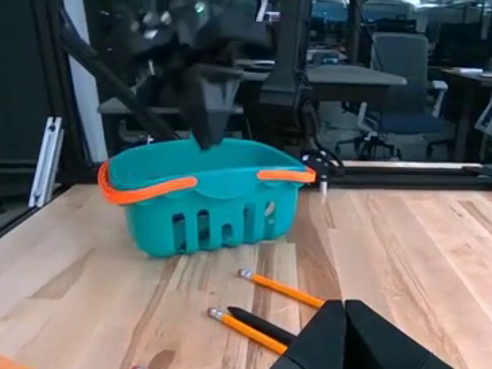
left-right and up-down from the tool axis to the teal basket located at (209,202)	11 cm to the left / 7 cm down.
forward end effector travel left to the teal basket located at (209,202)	35 cm.
